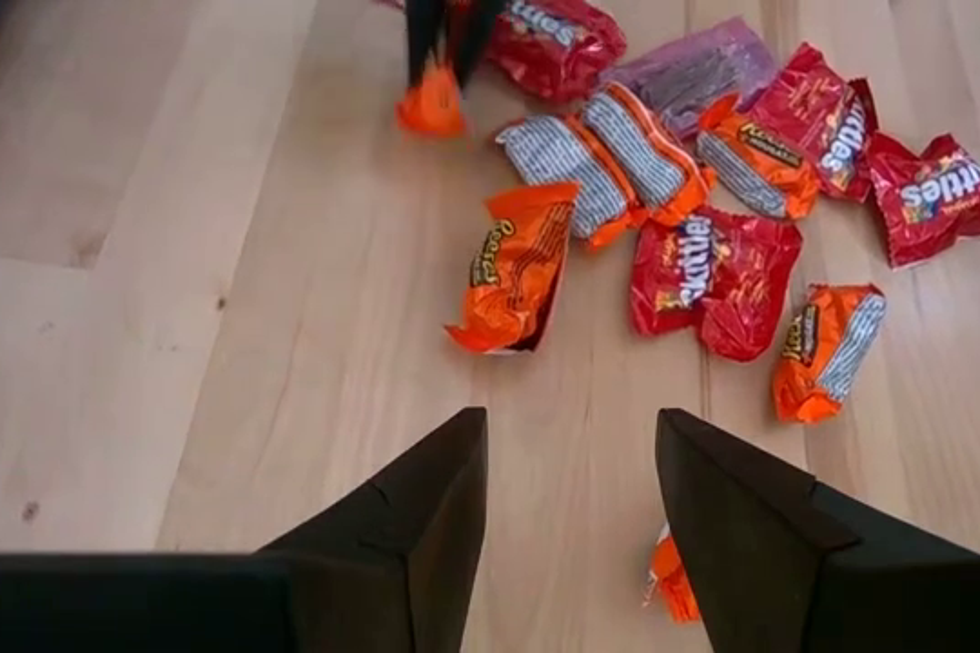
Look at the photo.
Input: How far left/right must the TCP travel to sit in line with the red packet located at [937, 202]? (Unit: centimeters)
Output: 19.1 cm right
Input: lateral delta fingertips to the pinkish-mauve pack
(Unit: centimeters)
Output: 8.5 cm right
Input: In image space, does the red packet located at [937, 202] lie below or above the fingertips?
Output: Above
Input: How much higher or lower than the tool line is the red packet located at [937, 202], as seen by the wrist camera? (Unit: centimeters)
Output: 1.8 cm up
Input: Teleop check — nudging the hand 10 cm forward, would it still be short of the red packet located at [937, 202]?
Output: Yes
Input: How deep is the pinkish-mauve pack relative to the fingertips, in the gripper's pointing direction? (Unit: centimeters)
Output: 24.2 cm
